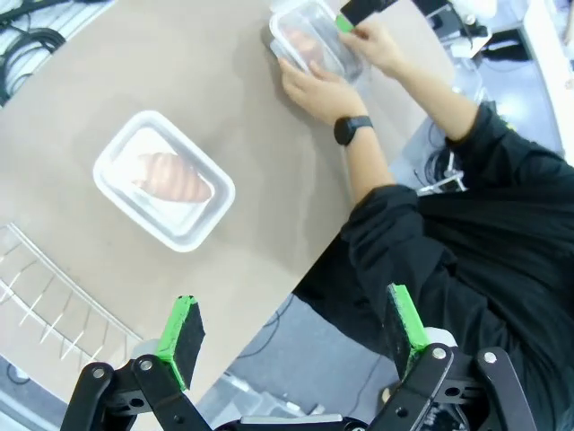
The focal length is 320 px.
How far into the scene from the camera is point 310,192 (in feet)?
1.980

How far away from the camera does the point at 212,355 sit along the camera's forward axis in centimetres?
54.8

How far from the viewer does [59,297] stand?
0.420m

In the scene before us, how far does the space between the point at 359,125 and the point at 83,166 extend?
0.423m

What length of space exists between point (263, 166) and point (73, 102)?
33.5 centimetres

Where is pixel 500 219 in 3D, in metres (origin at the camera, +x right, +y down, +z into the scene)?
(0.352, -0.003, 0.460)

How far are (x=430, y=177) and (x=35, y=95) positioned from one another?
2063 millimetres

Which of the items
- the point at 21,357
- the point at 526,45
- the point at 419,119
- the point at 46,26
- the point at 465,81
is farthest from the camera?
the point at 465,81

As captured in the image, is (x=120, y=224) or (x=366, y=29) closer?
(x=120, y=224)

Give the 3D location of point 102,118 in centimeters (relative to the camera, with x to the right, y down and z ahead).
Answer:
(-28.1, -15.7, 42.7)

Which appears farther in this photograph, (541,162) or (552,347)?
(541,162)

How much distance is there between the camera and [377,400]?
205.5 centimetres

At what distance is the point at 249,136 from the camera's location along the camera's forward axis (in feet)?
1.764

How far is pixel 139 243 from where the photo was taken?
47.5cm

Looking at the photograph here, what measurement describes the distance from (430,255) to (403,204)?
0.276 ft

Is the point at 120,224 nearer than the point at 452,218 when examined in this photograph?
Yes

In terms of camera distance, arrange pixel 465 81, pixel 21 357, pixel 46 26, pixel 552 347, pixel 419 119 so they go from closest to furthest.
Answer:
1. pixel 552 347
2. pixel 21 357
3. pixel 46 26
4. pixel 419 119
5. pixel 465 81

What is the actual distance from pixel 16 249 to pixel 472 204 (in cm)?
77.0

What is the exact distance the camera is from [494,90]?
2160mm

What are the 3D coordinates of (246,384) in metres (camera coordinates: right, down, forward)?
(-0.207, 0.829, 1.509)

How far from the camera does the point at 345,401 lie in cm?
190.9

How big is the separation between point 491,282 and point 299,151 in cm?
39.5

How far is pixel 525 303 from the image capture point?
0.365 metres
